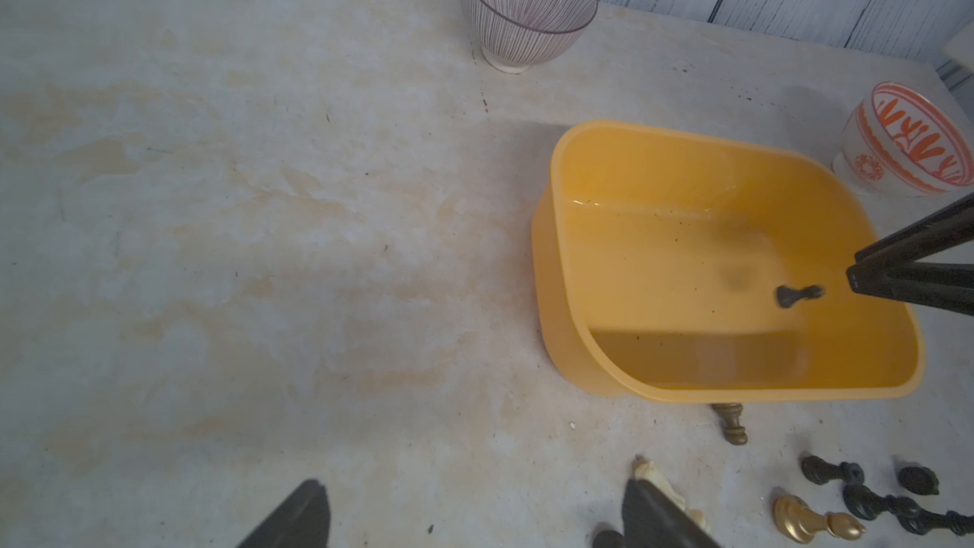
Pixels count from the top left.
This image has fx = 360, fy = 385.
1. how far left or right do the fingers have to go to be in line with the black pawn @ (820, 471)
Right 236 mm.
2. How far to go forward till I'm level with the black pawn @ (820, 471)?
99 mm.
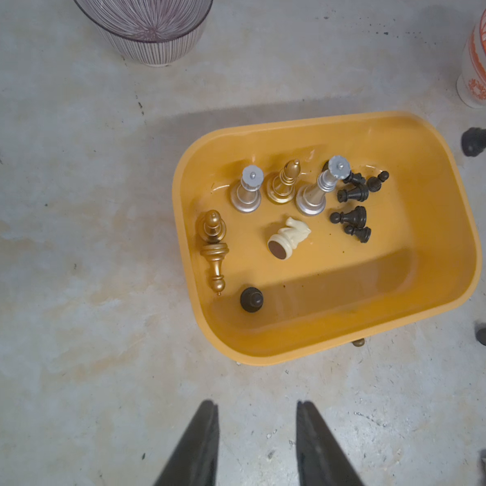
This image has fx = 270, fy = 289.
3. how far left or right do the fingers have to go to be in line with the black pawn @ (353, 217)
Right 104 mm.
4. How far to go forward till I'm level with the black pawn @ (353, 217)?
191 mm.
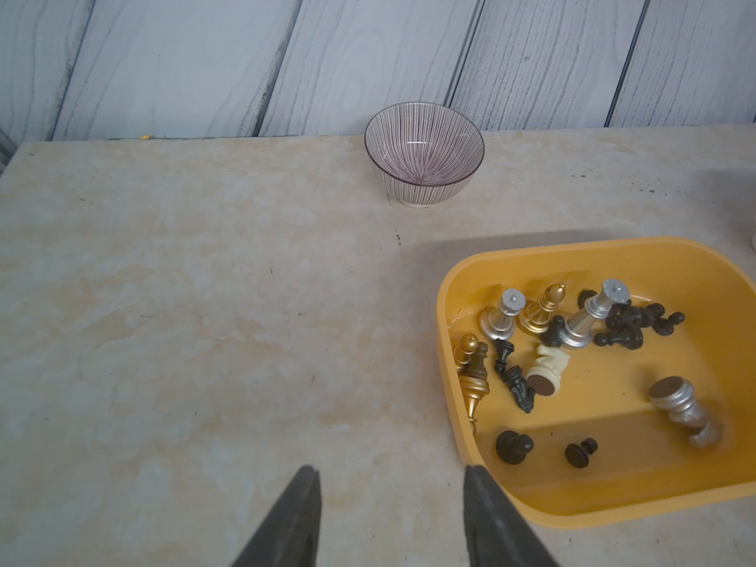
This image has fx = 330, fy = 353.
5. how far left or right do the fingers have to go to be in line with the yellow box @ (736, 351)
Right 271 mm.
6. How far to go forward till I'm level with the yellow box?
139 mm.
